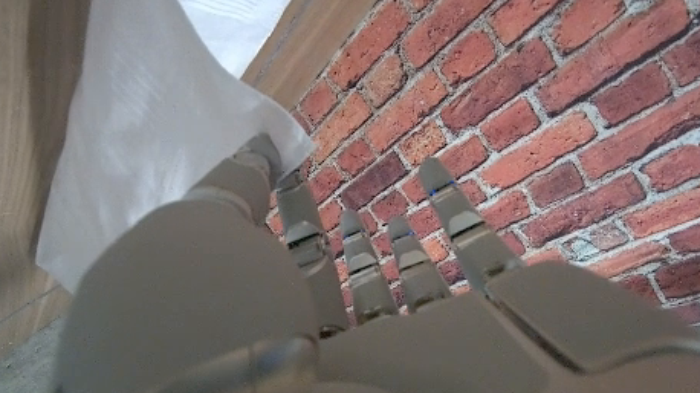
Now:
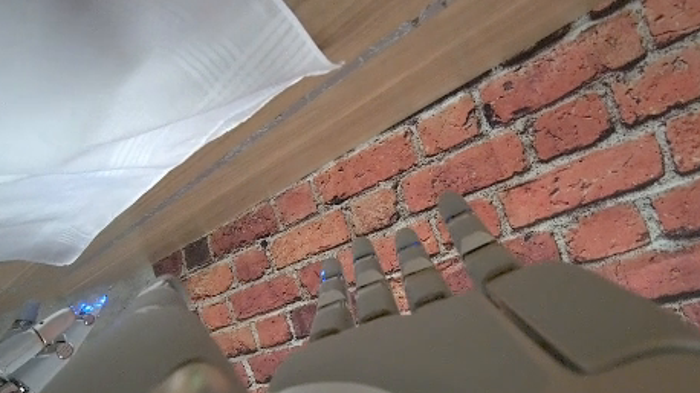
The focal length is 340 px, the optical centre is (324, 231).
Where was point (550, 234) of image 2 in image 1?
[539, 38]
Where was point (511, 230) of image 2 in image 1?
[504, 48]
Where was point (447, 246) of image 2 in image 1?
[453, 86]
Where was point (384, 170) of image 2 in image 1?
[384, 40]
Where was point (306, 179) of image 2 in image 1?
[321, 76]
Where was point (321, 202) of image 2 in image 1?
[339, 91]
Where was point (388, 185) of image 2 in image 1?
[392, 52]
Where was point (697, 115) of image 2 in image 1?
out of view
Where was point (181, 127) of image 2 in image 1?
[236, 52]
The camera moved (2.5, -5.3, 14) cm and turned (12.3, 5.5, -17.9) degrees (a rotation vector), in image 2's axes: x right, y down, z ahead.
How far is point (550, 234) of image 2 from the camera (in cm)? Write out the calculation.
In image 1: (539, 38)
Lens distortion: small, but non-square pixels can throw off triangulation
Depth by eye ~ 47.5 cm
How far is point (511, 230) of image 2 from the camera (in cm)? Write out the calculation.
In image 1: (504, 48)
Lens distortion: small, but non-square pixels can throw off triangulation
Depth by eye ~ 49.6 cm
